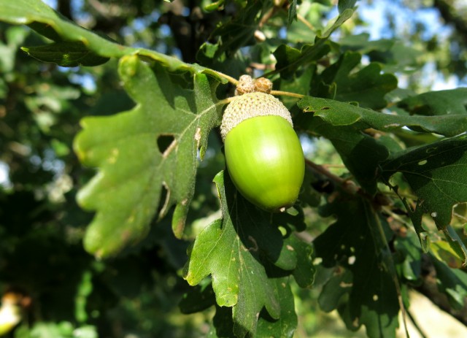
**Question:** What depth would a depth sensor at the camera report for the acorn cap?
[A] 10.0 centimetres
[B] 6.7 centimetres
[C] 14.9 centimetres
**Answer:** [C] 14.9 centimetres

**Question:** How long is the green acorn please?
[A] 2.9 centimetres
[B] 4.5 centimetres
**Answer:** [A] 2.9 centimetres

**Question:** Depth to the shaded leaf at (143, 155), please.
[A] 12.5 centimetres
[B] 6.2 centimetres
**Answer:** [A] 12.5 centimetres

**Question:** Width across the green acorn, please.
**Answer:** 1.7 centimetres

